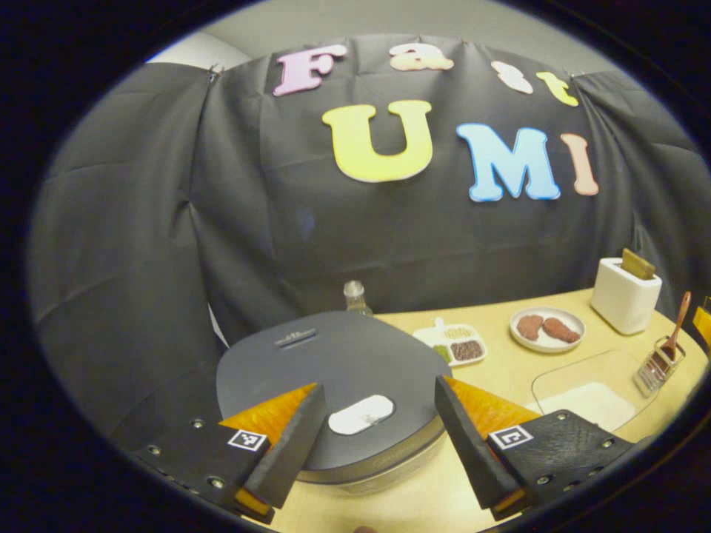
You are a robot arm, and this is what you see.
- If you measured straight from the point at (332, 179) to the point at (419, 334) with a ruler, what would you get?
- 23.0 in.
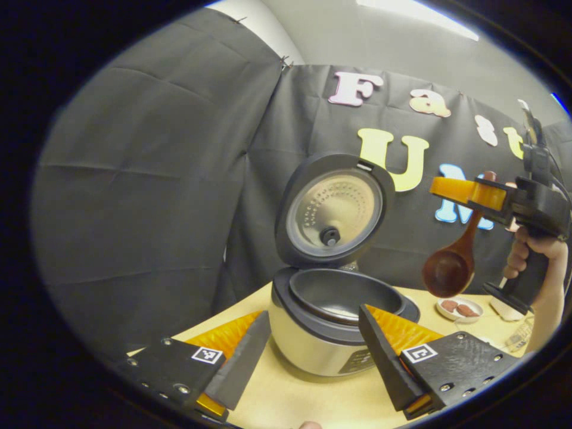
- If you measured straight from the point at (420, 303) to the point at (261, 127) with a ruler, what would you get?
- 46.4 in.
